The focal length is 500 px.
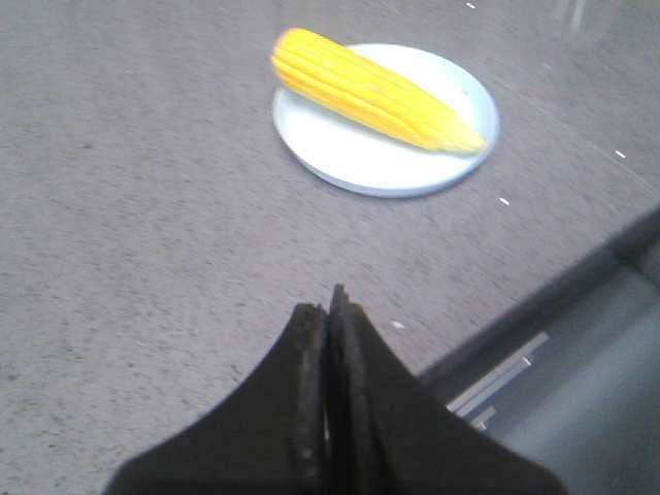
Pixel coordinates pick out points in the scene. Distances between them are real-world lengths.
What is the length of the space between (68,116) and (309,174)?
225 mm

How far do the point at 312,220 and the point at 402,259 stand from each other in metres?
0.072

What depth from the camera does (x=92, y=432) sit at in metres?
0.280

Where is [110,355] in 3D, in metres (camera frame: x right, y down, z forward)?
(-0.133, 0.079, 0.309)

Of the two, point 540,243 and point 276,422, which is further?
point 540,243

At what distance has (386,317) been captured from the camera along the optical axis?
32.5 cm

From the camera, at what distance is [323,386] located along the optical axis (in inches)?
3.48

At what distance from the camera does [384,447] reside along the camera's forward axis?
0.211ft

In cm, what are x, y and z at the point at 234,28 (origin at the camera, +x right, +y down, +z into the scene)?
(-10.2, -20.8, 53.9)

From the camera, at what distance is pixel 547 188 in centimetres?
39.6

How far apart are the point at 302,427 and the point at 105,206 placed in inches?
14.04

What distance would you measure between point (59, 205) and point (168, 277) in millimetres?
114

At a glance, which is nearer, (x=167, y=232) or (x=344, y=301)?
(x=344, y=301)

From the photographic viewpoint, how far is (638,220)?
379 mm

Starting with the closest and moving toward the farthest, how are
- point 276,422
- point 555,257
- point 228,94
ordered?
point 276,422
point 555,257
point 228,94

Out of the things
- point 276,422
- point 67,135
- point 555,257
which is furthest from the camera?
point 67,135

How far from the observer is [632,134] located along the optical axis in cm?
43.5

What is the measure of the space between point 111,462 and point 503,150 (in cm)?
35.6

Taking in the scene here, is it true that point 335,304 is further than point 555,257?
No

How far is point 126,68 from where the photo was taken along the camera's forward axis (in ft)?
1.616

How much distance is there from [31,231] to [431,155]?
0.307 meters

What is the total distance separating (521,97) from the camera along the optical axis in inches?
18.42

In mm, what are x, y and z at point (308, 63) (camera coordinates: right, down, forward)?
(-17, -128, 402)
